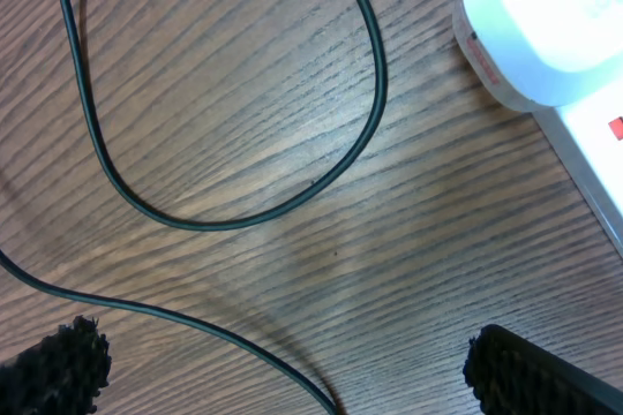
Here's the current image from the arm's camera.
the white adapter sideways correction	70 millimeters right
